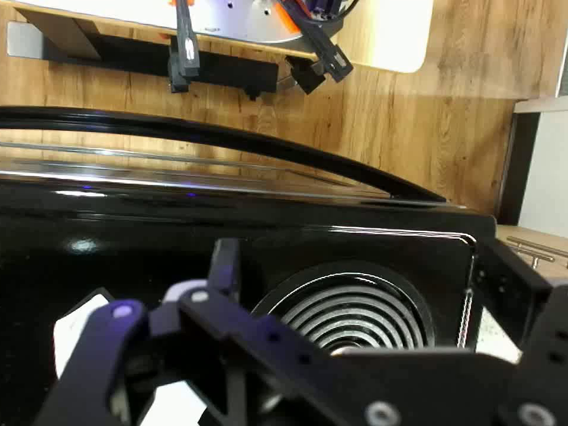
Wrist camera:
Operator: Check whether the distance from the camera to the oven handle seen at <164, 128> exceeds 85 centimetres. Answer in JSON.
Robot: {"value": false}
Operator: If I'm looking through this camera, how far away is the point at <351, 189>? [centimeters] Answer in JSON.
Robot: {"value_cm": 49.5}
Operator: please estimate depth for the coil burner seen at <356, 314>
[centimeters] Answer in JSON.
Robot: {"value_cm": 45.2}
